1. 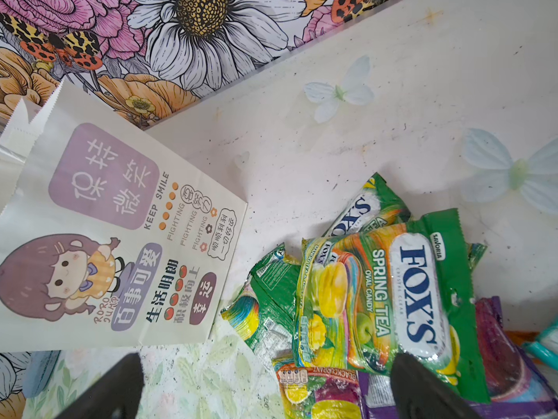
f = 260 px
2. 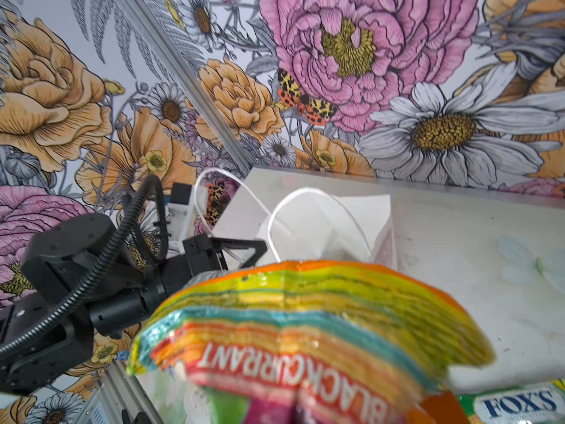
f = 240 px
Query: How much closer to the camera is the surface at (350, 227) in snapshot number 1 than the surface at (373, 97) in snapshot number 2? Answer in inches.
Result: 6.7
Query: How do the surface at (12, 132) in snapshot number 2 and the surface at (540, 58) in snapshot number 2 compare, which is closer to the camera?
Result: surface at (540, 58) in snapshot number 2
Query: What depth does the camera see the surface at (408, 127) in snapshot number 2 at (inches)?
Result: 19.1
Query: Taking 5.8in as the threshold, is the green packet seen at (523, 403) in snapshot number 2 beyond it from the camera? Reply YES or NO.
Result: YES
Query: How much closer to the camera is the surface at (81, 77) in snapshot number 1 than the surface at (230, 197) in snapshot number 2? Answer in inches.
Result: 14.1
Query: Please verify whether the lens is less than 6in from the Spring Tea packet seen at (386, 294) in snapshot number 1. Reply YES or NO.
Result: NO
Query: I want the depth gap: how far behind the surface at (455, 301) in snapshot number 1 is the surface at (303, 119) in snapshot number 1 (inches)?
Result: 8.2
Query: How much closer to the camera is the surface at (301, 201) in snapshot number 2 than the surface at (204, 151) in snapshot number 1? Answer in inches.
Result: 6.4
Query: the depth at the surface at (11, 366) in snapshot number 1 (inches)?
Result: 22.7
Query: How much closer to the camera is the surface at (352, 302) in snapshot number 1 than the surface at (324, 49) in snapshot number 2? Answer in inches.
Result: 7.9
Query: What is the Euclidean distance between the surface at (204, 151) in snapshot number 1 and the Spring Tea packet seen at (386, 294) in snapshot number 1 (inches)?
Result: 16.0
